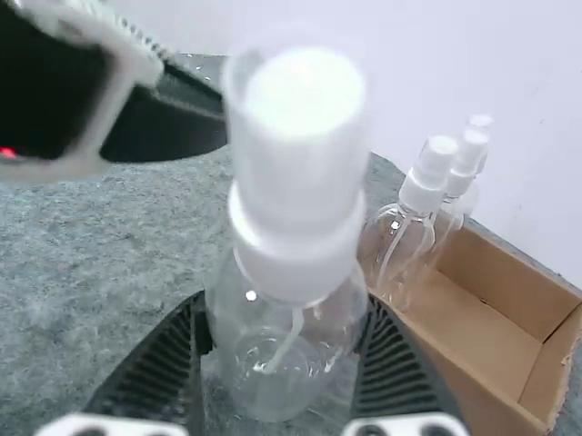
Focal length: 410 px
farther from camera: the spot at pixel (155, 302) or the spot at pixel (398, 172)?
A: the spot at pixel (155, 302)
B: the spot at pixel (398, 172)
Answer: B
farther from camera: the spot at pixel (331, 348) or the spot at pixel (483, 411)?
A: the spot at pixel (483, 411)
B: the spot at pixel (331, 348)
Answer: A
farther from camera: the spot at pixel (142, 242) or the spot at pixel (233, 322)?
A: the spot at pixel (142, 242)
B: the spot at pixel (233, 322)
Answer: A
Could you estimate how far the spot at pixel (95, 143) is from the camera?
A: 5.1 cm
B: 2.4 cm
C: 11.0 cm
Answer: C
